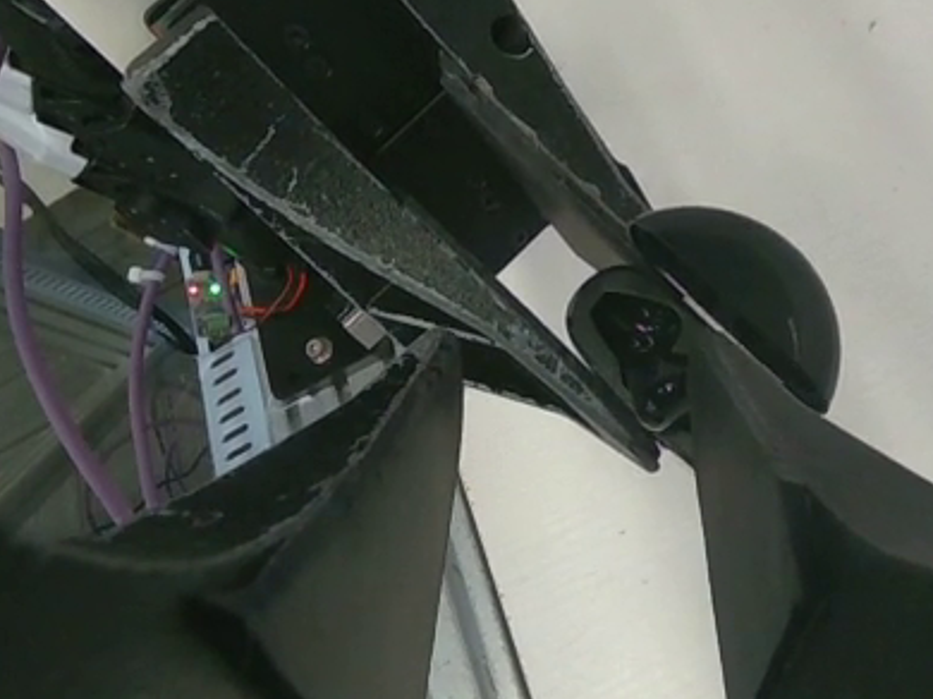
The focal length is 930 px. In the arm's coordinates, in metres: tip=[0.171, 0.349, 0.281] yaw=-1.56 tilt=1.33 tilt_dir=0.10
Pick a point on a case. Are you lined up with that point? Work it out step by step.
Case: pixel (642, 333)
Going straight down, the gripper lands at: (621, 385)
Error right in the image ≈ 0.005 m
Error up in the image ≈ 0.009 m
Image right, in the arm's axes = (cos(yaw), sin(yaw)) = (cos(-1.56), sin(-1.56)) = (0.011, -1.000)
Image up, in the arm's axes = (-sin(yaw), cos(yaw)) = (1.000, 0.011)
Move = error right × image right + error up × image up = 0.005 × (0.011, -1.000) + 0.009 × (1.000, 0.011) = (0.009, -0.005) m
New position = tip + move = (0.171, 0.349) + (0.009, -0.005) = (0.180, 0.344) m
Length of the move = √(0.009² + (-0.005)²) = 0.010 m
Lined up (within 0.02 m)? 0.010 < 0.02, so yes
